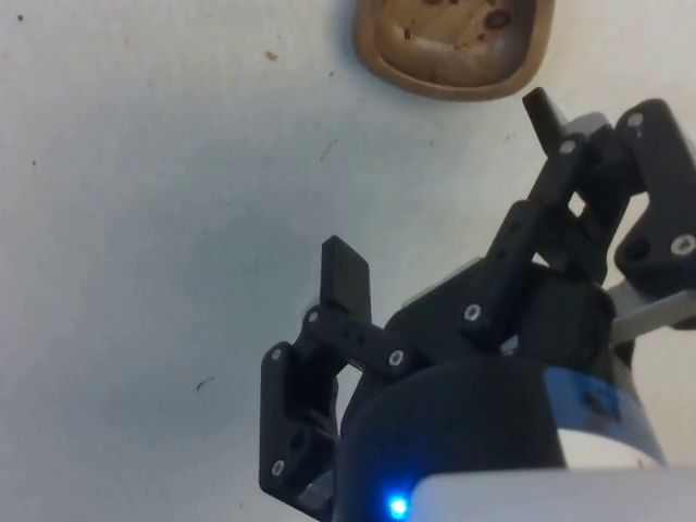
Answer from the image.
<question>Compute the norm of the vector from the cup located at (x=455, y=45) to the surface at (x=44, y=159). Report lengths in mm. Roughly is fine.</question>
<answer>195 mm</answer>
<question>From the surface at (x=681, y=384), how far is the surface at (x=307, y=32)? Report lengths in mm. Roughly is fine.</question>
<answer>300 mm</answer>
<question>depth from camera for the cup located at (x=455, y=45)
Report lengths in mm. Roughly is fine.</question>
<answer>271 mm</answer>
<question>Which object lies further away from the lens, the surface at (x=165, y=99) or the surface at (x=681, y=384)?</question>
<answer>the surface at (x=681, y=384)</answer>
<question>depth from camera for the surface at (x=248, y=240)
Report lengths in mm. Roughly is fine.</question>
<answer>339 mm</answer>
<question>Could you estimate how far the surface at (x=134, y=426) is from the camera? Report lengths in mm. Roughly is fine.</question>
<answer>430 mm</answer>
